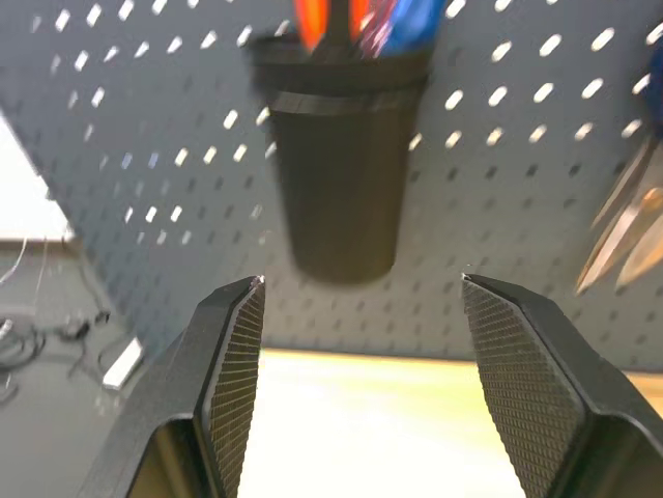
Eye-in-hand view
What distance is the spot at (112, 252) from the camera at? Use a full sentence.
The spot at (112, 252) lies at roughly 36.8 centimeters from the camera.
Need the closer of the spot at (518, 82) and the spot at (202, 307) to the camera. Use a full sentence.
From the camera's viewpoint, the closer of the spot at (518, 82) and the spot at (202, 307) is the spot at (202, 307).
Could you estimate how far the spot at (186, 223) is from the camera? Tell me briefly.
The depth of the spot at (186, 223) is 32.5 centimeters.
